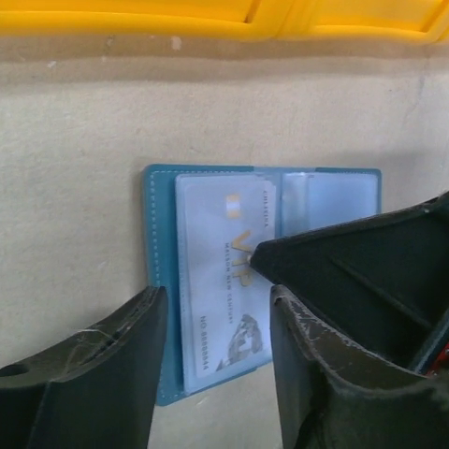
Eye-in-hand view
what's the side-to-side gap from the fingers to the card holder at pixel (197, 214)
Laterally, the card holder at pixel (197, 214) lies away from the gripper tips by 0.4 inches left.
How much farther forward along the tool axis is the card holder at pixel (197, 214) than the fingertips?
The approach depth from the fingertips to the card holder at pixel (197, 214) is about 1.6 inches.
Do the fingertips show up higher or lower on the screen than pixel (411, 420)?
In the image, the fingertips appear higher than pixel (411, 420).
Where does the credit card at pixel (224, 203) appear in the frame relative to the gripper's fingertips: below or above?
The credit card at pixel (224, 203) appears above the gripper's fingertips in the frame.
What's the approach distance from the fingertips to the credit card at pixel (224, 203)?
For the fingertips to be even with the credit card at pixel (224, 203), the arm must advance 2.0 inches.
